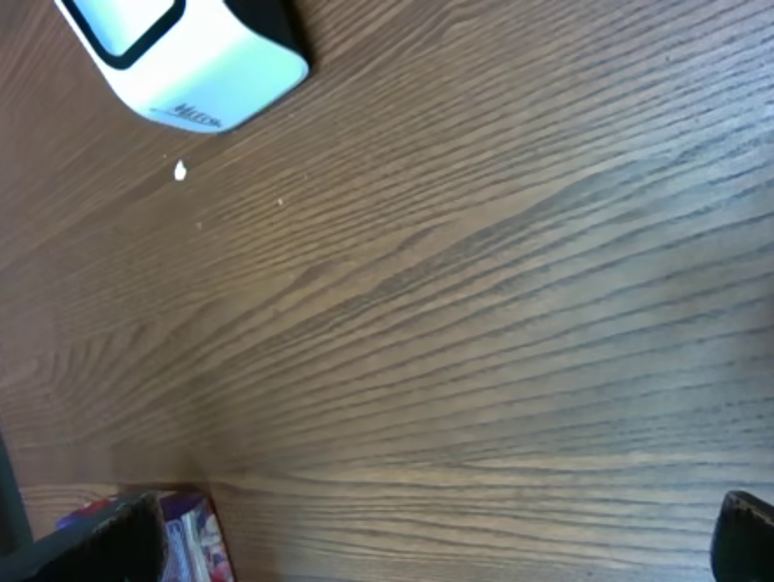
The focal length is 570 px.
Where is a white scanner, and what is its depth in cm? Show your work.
Pixel: (198, 58)
Edges: (98, 66), (309, 66)
Size in the image = 309 - 98 = 211 px
True size ~ 10.2 cm
Distance = focal length * true size / size in the image = 570 * 10.2 / 211 = 27.6 cm
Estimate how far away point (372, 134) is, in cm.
28.5
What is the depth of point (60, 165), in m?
0.44
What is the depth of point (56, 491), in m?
0.55
